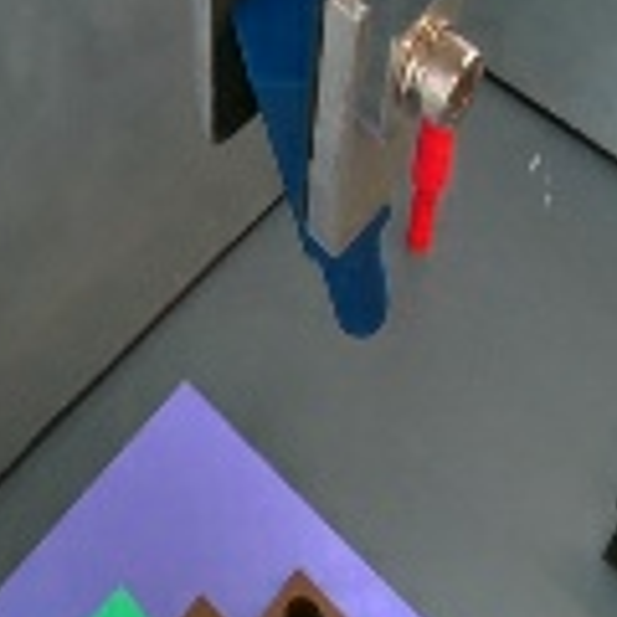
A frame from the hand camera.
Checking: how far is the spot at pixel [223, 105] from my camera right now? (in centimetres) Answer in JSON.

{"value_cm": 15.2}

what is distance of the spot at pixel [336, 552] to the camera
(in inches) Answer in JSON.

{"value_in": 15.3}

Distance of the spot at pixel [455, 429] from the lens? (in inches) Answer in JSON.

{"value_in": 19.5}

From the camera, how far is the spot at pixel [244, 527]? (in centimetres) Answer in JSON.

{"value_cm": 39.2}

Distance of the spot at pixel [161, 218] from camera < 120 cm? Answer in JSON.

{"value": true}

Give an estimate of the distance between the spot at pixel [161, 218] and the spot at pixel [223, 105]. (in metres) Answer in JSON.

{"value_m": 0.375}

